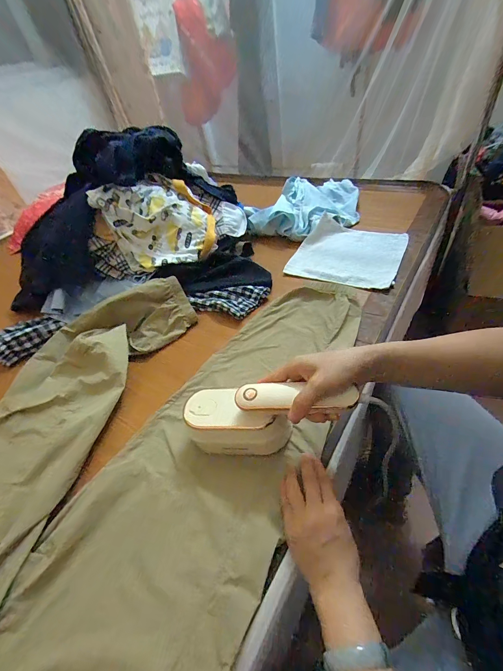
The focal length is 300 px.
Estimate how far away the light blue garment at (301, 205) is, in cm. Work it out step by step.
Opposite edges: (243, 209), (357, 209)
True size parallel to the image plane ≈ 33.4 cm
Apparent size = 357 - 243 = 114 px
Depth = focal length * true size / apparent size = 300 * 33.4 / 114 = 87.9 cm
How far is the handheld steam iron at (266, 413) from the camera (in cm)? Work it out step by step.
Opposite edges: (185, 404), (356, 404)
True size parallel to the image plane ≈ 22.1 cm
Apparent size = 356 - 185 = 171 px
Depth = focal length * true size / apparent size = 300 * 22.1 / 171 = 38.8 cm
